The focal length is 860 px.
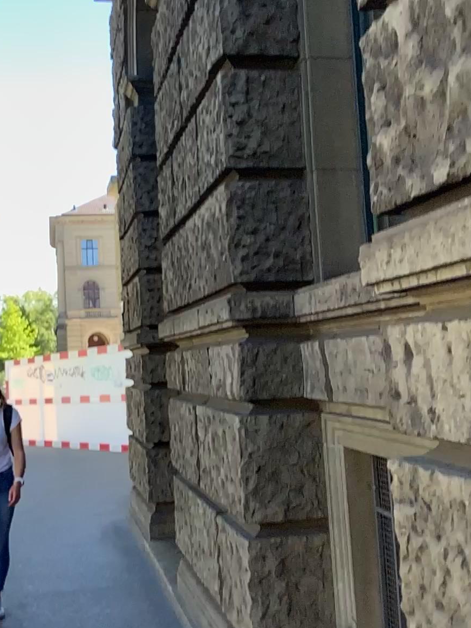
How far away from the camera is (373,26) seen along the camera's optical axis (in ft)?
6.57

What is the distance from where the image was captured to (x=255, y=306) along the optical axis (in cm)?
376

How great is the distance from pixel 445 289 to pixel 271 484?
6.86ft

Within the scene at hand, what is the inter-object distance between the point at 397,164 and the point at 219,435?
2.28m

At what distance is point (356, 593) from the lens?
3541 mm

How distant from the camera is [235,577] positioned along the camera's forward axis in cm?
383

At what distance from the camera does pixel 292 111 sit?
3.82 m

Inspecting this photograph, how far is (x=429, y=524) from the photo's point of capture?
181 cm

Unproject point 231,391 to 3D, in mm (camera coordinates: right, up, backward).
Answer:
(-18, -340, -3807)

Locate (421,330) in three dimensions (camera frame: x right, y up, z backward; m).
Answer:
(0.40, -0.03, -1.84)

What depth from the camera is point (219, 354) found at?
13.0ft

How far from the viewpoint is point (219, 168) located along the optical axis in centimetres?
387

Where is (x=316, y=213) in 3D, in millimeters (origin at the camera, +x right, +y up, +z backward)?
(357, 446, -3768)

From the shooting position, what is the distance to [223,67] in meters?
3.83

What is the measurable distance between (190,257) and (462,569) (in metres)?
3.19
